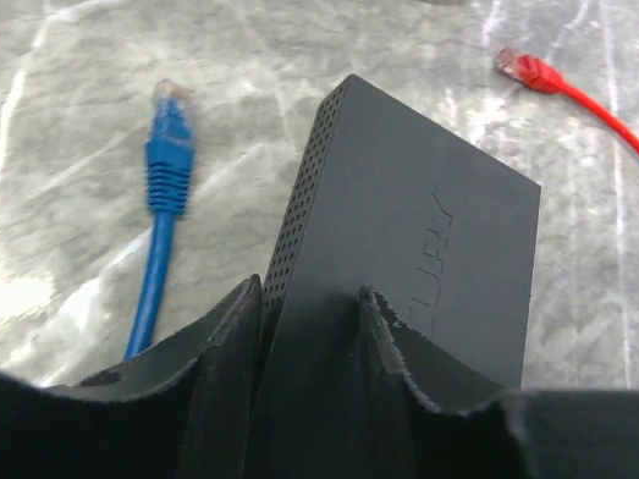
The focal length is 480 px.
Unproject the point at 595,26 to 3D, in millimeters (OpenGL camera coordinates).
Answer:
(179, 138, -301)

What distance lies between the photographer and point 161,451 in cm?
6.3

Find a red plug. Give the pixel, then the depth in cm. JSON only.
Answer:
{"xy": [527, 69], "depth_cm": 24.8}

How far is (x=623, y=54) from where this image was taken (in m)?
0.309

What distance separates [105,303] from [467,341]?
0.391 feet

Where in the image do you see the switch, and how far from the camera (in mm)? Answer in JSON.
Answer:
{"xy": [433, 224], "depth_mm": 171}

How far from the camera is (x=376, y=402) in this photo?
4.16 inches

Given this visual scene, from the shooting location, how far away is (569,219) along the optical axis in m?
0.247

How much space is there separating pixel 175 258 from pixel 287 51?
9.5 centimetres

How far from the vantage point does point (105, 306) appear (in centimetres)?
14.3

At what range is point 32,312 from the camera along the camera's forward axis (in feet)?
0.440

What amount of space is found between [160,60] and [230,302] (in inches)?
3.72

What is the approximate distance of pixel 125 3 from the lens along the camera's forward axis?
6.49 inches

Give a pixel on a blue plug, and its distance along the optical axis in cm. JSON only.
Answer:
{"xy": [171, 148], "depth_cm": 15.0}

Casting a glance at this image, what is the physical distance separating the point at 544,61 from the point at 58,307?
269 mm

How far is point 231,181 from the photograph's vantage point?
16.9cm

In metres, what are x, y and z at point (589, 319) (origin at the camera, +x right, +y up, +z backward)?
(0.137, -0.041, -0.238)

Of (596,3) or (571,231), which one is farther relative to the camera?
(596,3)

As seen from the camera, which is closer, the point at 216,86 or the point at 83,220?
the point at 83,220

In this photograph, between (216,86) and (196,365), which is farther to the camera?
(216,86)
